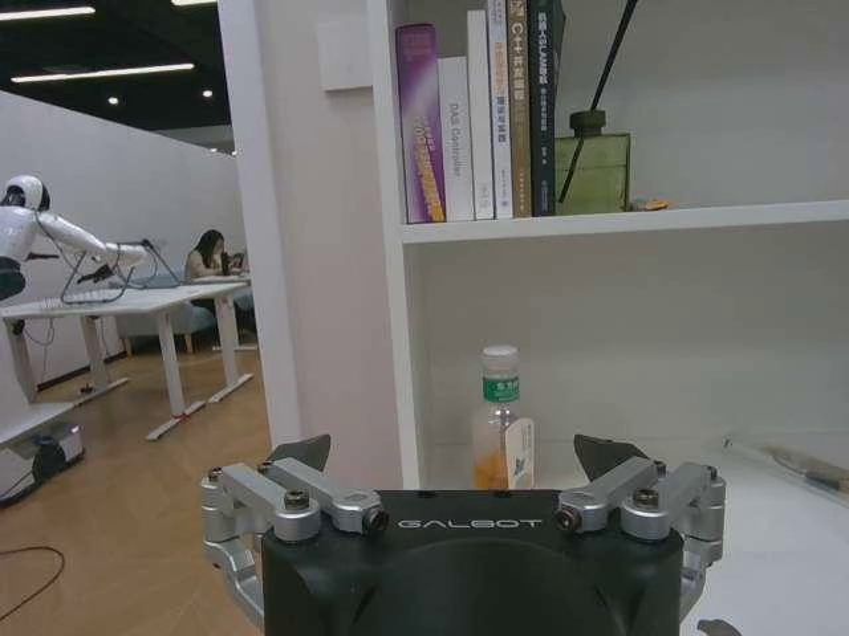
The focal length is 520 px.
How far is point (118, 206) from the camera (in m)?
4.566
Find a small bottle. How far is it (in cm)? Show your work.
Position in the image: (494, 418)
Endpoints: (474, 418), (518, 418)
Apparent span = 518 - 474 = 44 px
Physical span ~ 4.9 cm
Distance = focal length * physical span / apparent span = 520 * 4.9 / 44 = 57.9 cm
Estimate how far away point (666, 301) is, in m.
0.754
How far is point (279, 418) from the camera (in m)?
0.833
